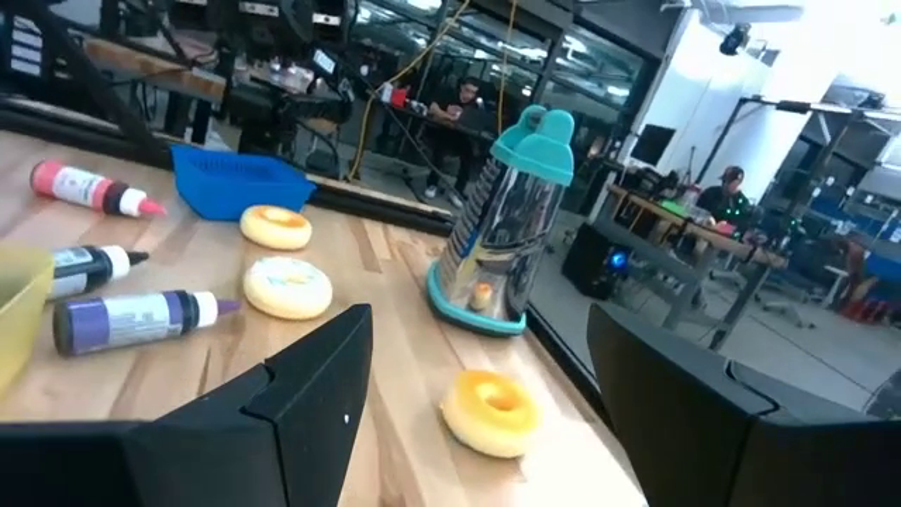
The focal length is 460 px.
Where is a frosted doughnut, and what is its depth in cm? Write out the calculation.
Position in the image: (286, 286)
Endpoints: (244, 288), (331, 288)
Apparent size = 331 - 244 = 87 px
Actual size: about 7.7 cm
Distance from the camera = focal length * actual size / apparent size = 460 * 7.7 / 87 = 40.7 cm
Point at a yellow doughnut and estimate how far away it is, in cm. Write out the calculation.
Position in the image: (489, 409)
Endpoints: (450, 393), (533, 435)
Apparent size = sqrt((533 - 450)^2 + (435 - 393)^2) = 93 px
Actual size: about 7.0 cm
Distance from the camera = focal length * actual size / apparent size = 460 * 7.0 / 93 = 34.6 cm
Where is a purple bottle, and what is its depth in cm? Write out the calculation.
Position in the image: (104, 323)
Endpoints: (142, 295), (148, 342)
Apparent size = sqrt((148 - 142)^2 + (342 - 295)^2) = 47 px
Actual size: about 3.3 cm
Distance from the camera = focal length * actual size / apparent size = 460 * 3.3 / 47 = 32.3 cm
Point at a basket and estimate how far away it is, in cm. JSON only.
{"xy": [227, 182], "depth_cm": 53.5}
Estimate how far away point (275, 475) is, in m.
0.057
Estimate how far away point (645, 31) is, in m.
4.571
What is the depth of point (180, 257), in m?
0.453
